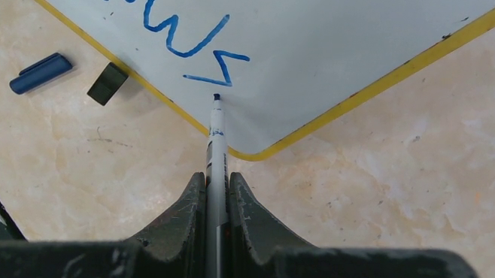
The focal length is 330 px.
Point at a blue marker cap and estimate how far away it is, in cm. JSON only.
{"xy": [53, 66], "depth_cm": 21.4}
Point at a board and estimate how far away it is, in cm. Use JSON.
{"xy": [283, 31], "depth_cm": 13.2}
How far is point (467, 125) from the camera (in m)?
0.25
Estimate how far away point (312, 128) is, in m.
0.16
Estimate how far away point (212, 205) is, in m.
0.10
